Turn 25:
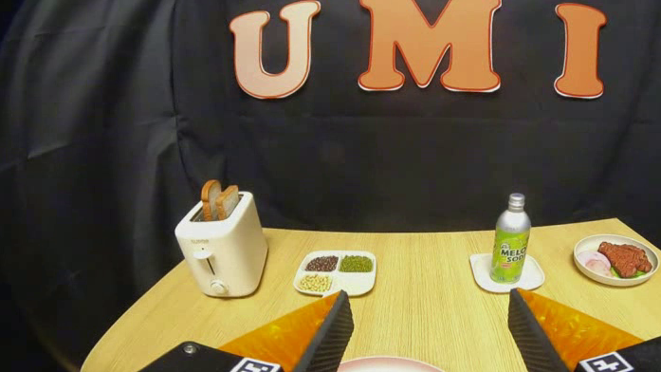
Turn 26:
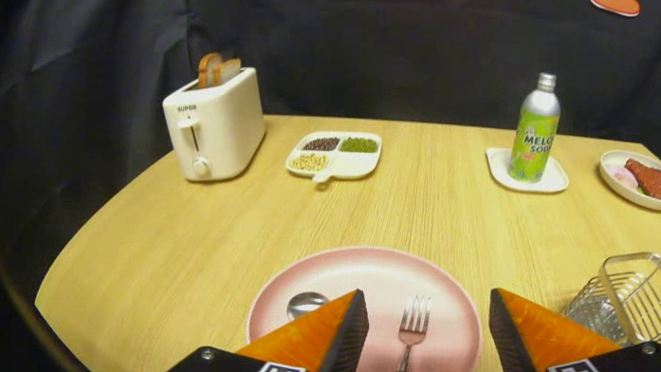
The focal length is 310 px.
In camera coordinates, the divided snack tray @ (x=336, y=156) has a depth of 20.1 inches.
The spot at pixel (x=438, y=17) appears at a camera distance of 22.1 inches.
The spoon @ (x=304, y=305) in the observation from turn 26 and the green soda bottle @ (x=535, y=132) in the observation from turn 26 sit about 15.1 inches from each other.
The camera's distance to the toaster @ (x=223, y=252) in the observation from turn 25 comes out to 19.4 inches.
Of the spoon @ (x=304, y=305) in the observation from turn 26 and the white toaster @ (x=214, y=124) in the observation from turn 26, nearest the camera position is the spoon.
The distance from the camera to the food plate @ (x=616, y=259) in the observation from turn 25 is 15.4 inches.
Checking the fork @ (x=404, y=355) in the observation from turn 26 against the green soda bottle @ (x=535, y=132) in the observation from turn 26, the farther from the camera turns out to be the green soda bottle.
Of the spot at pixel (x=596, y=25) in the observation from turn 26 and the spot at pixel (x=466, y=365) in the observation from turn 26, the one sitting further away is the spot at pixel (x=596, y=25) in the observation from turn 26.
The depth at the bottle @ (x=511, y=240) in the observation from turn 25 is 16.7 inches.
